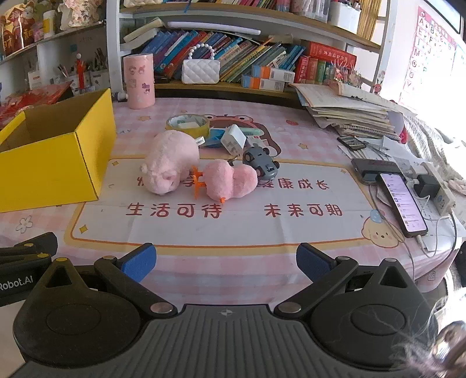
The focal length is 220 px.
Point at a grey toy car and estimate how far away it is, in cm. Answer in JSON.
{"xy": [256, 156], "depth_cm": 33.2}
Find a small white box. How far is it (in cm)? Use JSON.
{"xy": [233, 139], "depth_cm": 39.0}
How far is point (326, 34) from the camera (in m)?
0.598
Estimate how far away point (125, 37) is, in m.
0.542
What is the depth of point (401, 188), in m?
0.353
